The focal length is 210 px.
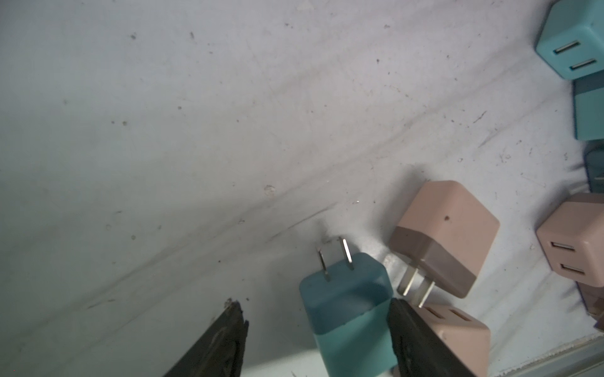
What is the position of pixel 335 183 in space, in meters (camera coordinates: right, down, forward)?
(0.013, -0.003, 0.112)

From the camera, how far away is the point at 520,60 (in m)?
0.14

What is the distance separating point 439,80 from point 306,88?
3.10 inches

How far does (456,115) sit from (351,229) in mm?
90

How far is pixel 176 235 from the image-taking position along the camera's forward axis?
0.320 ft

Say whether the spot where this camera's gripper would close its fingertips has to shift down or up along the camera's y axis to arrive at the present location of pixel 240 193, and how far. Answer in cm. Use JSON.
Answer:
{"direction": "up", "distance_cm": 4.8}

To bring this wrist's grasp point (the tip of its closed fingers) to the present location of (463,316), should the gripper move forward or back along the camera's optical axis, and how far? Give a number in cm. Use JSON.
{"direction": "forward", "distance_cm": 2.3}

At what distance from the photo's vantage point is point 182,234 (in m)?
0.10

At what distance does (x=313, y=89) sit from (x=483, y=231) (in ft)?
0.36

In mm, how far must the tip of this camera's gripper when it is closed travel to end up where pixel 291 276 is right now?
20

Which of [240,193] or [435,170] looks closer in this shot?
[240,193]

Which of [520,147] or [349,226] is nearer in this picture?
[349,226]

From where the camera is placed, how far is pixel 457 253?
0.10 metres

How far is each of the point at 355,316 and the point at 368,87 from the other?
105 mm

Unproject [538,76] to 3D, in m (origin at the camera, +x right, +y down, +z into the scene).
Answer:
(0.151, -0.070, 0.140)

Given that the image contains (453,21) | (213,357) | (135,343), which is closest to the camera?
(213,357)

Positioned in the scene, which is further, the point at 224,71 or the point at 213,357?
the point at 224,71

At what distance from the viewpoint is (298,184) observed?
0.11 metres

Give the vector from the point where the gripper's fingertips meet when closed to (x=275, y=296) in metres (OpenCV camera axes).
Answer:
(-0.018, 0.001, 0.014)

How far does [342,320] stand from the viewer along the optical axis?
87mm

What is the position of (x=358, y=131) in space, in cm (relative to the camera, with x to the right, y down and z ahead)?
(2.6, -2.9, 11.4)

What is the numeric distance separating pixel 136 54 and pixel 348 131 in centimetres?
10.1

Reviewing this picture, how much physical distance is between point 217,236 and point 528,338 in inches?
8.62

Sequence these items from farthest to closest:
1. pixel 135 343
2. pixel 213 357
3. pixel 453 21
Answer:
pixel 453 21
pixel 135 343
pixel 213 357

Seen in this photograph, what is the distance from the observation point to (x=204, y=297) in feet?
0.33

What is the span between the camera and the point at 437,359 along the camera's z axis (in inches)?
2.38

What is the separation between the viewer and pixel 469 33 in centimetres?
12.6
